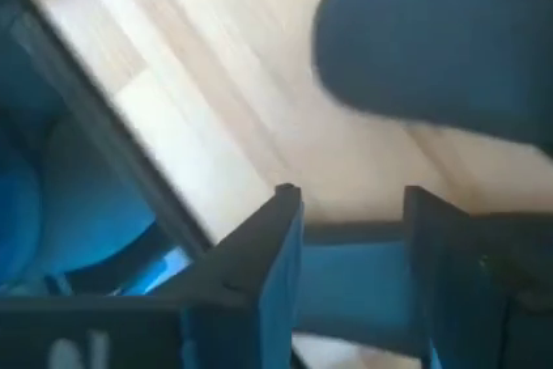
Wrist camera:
Q: How far must the end effector move forward until its tips are level with the black slide at (354, 258)? Give it in centimeters. Roughly is fine.
A: Around 12 cm to go.
Q: For pointing straight at the black slide at (354, 258), is the needed shift up or down in the camera frame?
A: Head down to aim at the black slide at (354, 258).
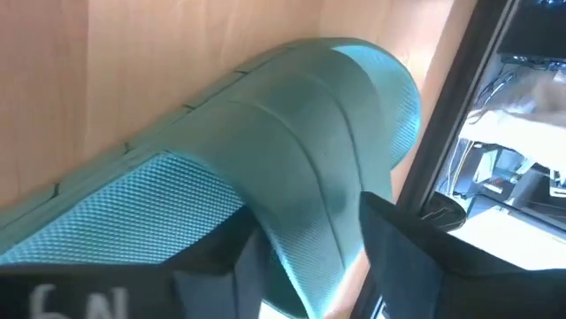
Q: For pointing straight at the teal slide at (301, 168), is the needed shift up or down in the camera frame?
A: Head up to aim at the teal slide at (301, 168).
